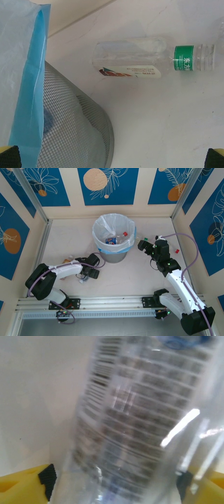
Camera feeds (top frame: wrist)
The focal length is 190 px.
Query: Which is nearer to us in this shot, the point at [66, 115] or the point at [41, 131]?
Result: point at [41, 131]
Query: Looking at this photo, is the blue-edged bag liner at [0, 59] or the point at [179, 64] farther from where the picture was taken?
Result: point at [179, 64]
Query: How far apart, point to point, are the blue-edged bag liner at [0, 59] and the green-banded bottle at [130, 57]? In cm, please.
Result: 22.8
Query: Range to the green-banded bottle at [130, 57]? In cm, please.
Result: 33.5
Query: Find the depth of the point at [129, 78]. In cm, please.
Result: 37.9
Query: Tell which is farther away: the point at [93, 12] or the point at [87, 93].
Result: point at [93, 12]
